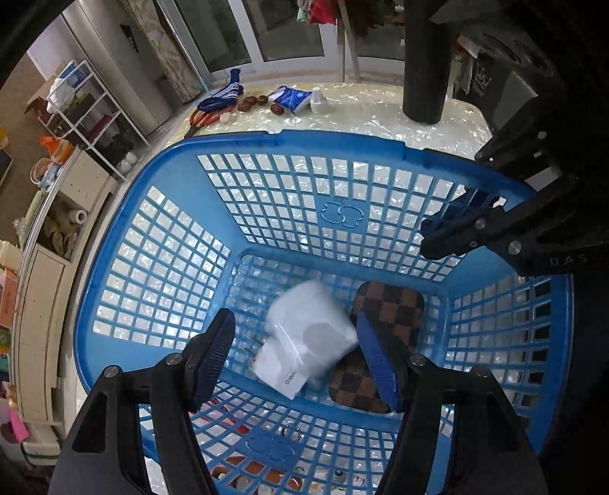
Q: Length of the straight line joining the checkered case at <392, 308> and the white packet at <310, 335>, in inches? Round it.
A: about 3in
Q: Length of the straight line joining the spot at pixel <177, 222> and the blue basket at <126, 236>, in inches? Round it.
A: about 2in
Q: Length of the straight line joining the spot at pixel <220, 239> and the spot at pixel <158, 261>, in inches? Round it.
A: about 3in
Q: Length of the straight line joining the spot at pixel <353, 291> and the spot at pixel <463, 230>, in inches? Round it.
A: about 5in
